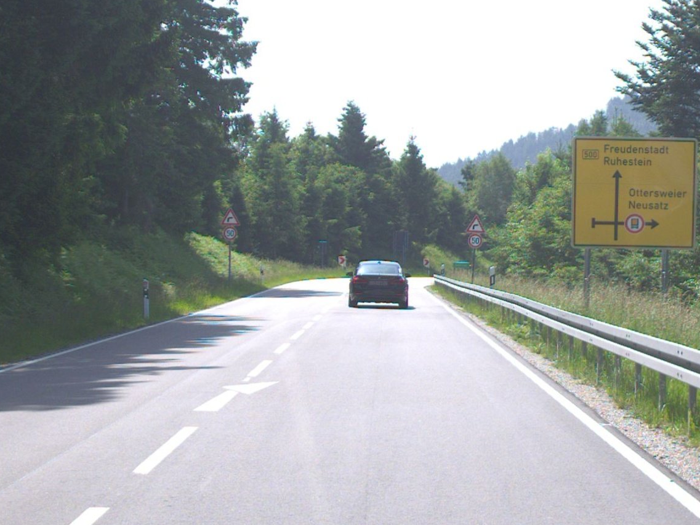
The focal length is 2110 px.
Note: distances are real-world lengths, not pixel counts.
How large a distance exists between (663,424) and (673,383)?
2.16 m

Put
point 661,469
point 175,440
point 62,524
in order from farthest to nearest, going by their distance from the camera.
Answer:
point 175,440
point 661,469
point 62,524

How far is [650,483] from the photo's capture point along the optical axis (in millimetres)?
14091

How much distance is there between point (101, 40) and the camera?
154ft

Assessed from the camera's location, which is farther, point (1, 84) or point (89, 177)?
point (89, 177)

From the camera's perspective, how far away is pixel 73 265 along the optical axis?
53169mm

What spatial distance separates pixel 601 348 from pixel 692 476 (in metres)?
13.4

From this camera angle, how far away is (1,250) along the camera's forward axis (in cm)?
4700

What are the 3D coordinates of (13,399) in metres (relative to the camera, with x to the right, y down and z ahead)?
(-3.61, 1.45, 22.73)

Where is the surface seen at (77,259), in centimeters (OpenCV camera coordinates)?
(-713, -8, 5555)

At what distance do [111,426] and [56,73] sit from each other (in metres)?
28.4

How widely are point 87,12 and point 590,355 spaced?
64.5 feet

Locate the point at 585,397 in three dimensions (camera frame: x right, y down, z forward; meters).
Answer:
(2.51, 1.44, 22.42)

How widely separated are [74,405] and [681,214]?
19177 mm

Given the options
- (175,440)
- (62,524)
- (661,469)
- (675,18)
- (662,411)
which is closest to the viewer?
(62,524)

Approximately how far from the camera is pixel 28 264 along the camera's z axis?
47.5 meters

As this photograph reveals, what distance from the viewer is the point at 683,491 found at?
13.5m

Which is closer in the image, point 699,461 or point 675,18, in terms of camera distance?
point 699,461

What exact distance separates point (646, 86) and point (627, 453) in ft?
193

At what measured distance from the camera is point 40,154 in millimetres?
45597

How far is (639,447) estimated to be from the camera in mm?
16776

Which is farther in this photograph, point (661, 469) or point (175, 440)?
point (175, 440)

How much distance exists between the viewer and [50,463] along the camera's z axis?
15320mm
